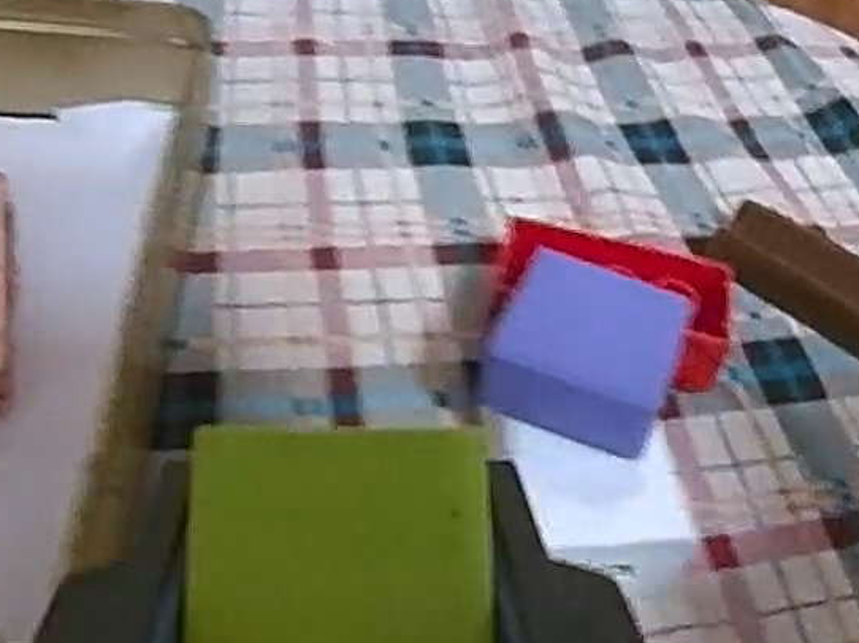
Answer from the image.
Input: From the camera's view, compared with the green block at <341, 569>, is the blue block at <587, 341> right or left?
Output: right
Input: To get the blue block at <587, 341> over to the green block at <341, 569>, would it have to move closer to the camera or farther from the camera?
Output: closer
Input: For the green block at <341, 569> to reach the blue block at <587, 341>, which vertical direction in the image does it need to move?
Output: up
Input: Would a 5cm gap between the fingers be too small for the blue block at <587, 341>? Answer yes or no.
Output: no
